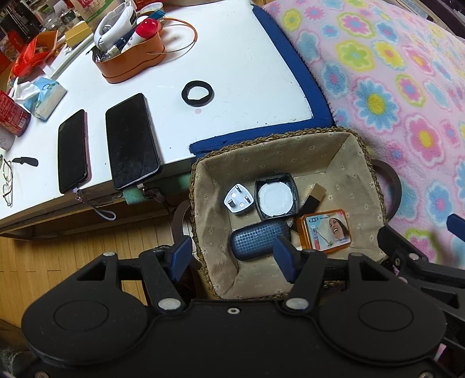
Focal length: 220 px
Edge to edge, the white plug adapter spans 3.8 cm.
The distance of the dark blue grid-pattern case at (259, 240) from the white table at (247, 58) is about 30.7 cm.
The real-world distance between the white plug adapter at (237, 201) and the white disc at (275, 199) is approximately 5.6 cm.
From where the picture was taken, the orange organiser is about 31.4 cm away.
